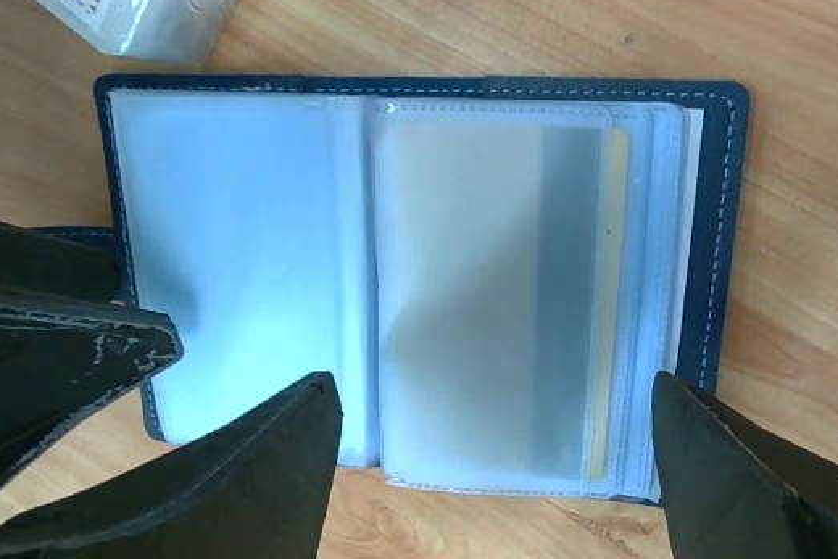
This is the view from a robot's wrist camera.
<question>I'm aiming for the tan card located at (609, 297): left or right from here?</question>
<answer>right</answer>
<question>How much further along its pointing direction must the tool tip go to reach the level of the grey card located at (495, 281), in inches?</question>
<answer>approximately 1.0 in</answer>
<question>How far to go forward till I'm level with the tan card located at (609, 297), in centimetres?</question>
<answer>approximately 2.2 cm</answer>
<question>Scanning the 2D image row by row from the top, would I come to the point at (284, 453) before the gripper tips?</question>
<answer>no</answer>
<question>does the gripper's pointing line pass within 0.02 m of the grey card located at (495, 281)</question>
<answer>yes</answer>
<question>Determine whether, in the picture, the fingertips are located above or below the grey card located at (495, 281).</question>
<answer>below</answer>
